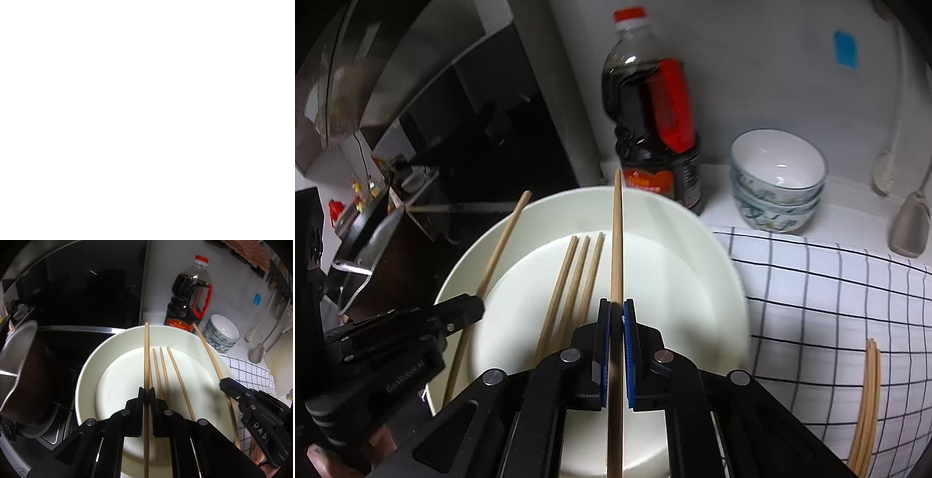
[request] If you measured from the camera, would the round cream tray @ (87, 368) or the dark soy sauce bottle @ (190, 294) be closer?
a) the round cream tray
b) the dark soy sauce bottle
[reply] a
[request] What's the depth of the surface at (69, 436) in this frame?
a) 0.022 meters
b) 0.208 meters
c) 0.047 meters
d) 0.099 meters
[reply] c
[request] Find which of the surface at (90, 360) and the surface at (152, 362) lies farther from the camera.
a) the surface at (152, 362)
b) the surface at (90, 360)
[reply] a
[request] Going by depth from the camera, is the surface at (134, 368) the nearer one relative to the surface at (110, 391)?
a) Yes
b) No
[reply] b
